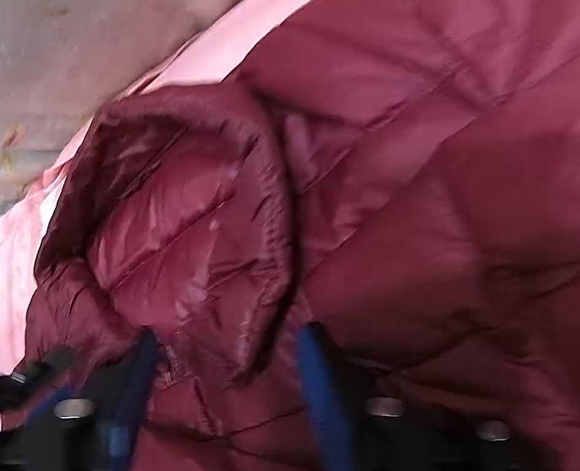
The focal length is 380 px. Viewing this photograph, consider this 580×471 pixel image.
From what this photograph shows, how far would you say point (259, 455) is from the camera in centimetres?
12.4

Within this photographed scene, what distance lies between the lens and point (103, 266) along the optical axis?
9.47 inches

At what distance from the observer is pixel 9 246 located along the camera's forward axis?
1.307 ft

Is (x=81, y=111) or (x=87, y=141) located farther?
(x=81, y=111)

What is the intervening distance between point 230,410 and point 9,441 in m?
0.092

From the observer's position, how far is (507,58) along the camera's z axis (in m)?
0.084

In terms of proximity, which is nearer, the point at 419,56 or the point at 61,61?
the point at 419,56

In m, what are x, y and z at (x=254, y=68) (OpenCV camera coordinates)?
(-0.012, -0.067, 0.142)

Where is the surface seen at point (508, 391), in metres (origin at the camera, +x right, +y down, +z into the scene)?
(0.057, 0.038, 0.079)

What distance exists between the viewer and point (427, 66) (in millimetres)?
101

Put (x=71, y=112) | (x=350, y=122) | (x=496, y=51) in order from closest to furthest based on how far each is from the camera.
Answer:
(x=496, y=51), (x=350, y=122), (x=71, y=112)

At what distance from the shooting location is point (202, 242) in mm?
176

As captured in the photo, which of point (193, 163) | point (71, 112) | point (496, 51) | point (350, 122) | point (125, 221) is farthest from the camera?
point (71, 112)

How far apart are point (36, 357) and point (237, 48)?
1.003ft

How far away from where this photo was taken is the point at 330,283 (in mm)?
117

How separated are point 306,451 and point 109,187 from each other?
0.644 feet

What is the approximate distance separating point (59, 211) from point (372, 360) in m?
0.216

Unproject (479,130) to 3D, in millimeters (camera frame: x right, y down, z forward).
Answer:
(51, -27, 88)

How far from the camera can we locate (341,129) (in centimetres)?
12.1

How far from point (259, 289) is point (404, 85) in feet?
0.261

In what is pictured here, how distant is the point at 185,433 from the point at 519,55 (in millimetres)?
190

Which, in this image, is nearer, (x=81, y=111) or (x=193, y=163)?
(x=193, y=163)

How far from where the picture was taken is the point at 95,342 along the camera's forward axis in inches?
8.12
